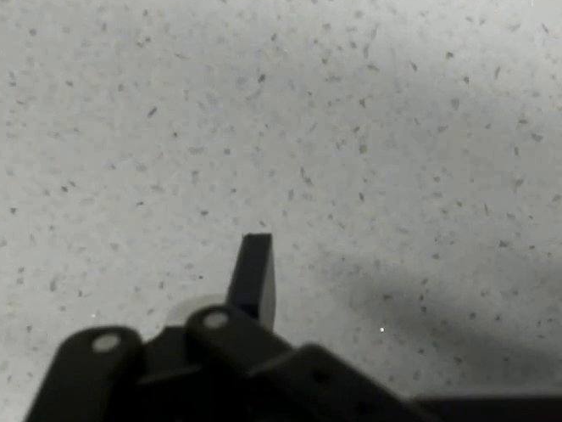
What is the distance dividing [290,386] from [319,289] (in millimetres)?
132

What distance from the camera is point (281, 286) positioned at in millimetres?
223

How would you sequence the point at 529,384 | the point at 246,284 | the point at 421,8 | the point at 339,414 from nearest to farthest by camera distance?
1. the point at 339,414
2. the point at 246,284
3. the point at 421,8
4. the point at 529,384

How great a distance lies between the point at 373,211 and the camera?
0.695 feet

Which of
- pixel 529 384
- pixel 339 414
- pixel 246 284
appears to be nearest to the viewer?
pixel 339 414

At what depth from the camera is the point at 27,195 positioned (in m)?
0.23

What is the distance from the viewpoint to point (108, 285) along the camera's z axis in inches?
9.17

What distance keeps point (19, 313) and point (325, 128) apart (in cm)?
13.5

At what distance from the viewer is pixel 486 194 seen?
0.671 ft

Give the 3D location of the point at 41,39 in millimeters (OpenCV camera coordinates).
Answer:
(-82, -59, 216)

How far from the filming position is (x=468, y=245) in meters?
0.21

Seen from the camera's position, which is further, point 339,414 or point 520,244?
point 520,244

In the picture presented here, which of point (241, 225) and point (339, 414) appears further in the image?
point (241, 225)

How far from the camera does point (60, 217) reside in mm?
230

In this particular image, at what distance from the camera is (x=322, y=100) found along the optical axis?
206mm

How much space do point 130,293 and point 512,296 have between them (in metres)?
0.14

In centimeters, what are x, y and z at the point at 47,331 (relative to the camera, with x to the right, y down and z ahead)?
(-8.7, 4.5, 24.1)

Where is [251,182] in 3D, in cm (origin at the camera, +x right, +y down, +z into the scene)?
(-1.0, -1.0, 21.6)

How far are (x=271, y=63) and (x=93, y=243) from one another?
9.2 cm

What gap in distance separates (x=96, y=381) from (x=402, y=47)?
0.14 m

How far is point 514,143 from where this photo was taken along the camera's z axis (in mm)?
199

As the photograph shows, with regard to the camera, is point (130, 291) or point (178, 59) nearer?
point (178, 59)

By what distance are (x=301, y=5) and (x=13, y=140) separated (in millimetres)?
112
